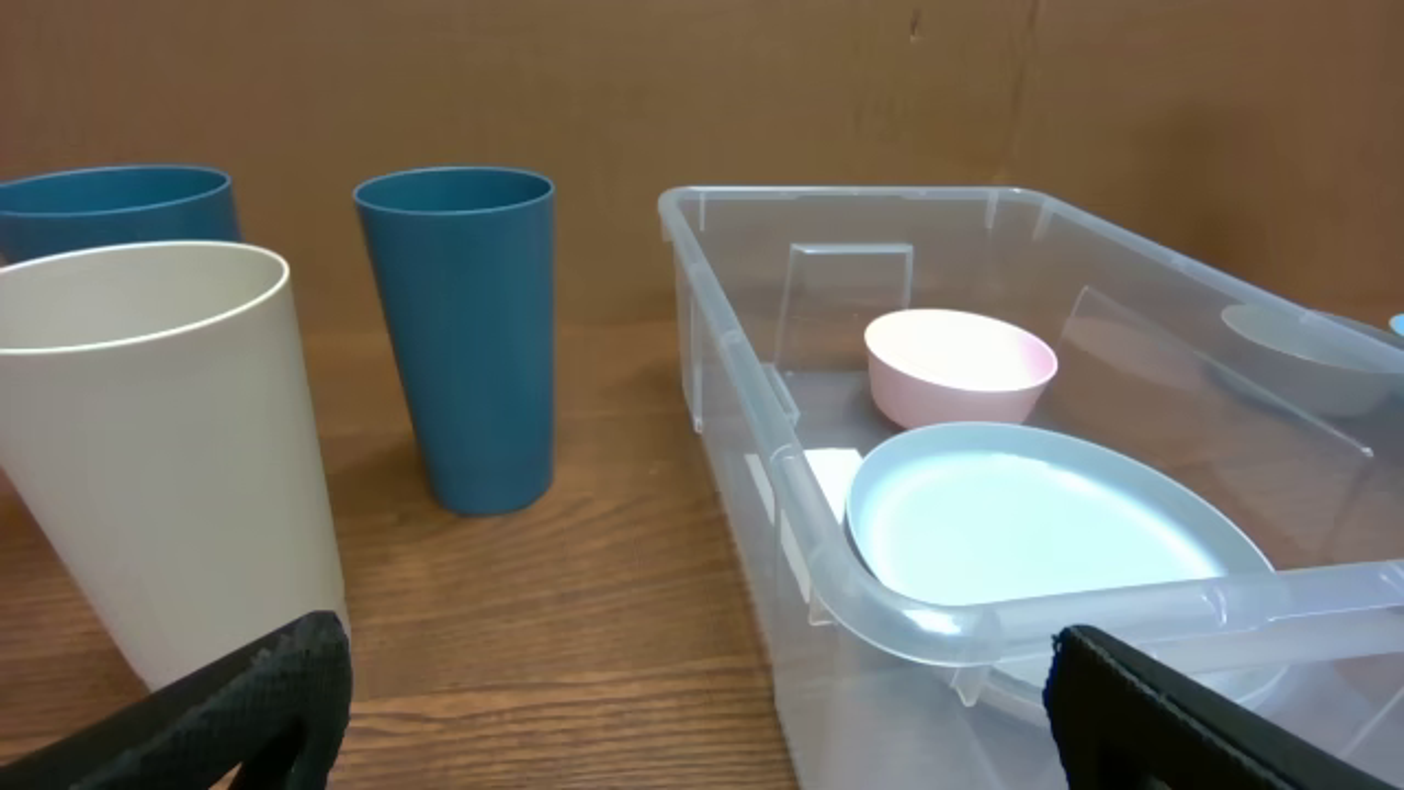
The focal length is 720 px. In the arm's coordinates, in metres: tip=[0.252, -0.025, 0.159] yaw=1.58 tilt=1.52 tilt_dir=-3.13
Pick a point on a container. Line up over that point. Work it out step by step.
Container: pixel (801, 260)
Where the gripper would land: below the picture
Offset right in the picture: about 0.070 m
Offset up in the picture: about 0.408 m
Picture right, in the arm's axes = (cos(yaw), sin(yaw)) = (cos(1.58), sin(1.58)) = (-0.009, 1.000)
Picture up, in the arm's axes = (-sin(yaw), cos(yaw)) = (-1.000, -0.009)
Move = offset right * picture right + offset up * picture up = 0.070 * (-0.009, 1.000) + 0.408 * (-1.000, -0.009) = (-0.409, 0.066) m
Target = tip + move = (0.252, -0.025) + (-0.409, 0.066) = (-0.157, 0.041) m
Length of the move = sqrt((-0.409)^2 + 0.066^2) = 0.414 m
Lined up before moving (within 0.02 m)? 0.414 >= 0.02, so no
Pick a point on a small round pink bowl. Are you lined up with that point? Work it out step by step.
Small round pink bowl: pixel (957, 358)
Where the gripper would land: below the picture
Offset right in the picture: about 0.173 m
Offset up in the picture: about 0.359 m
Picture right, in the arm's axes = (cos(yaw), sin(yaw)) = (cos(1.58), sin(1.58)) = (-0.009, 1.000)
Picture up, in the arm's axes = (-sin(yaw), cos(yaw)) = (-1.000, -0.009)
Move = offset right * picture right + offset up * picture up = 0.173 * (-0.009, 1.000) + 0.359 * (-1.000, -0.009) = (-0.361, 0.170) m
Target = tip + move = (0.252, -0.025) + (-0.361, 0.170) = (-0.109, 0.145) m
Length of the move = sqrt((-0.361)^2 + 0.170^2) = 0.399 m
Lined up (within 0.02 m)? 0.399 >= 0.02, so no
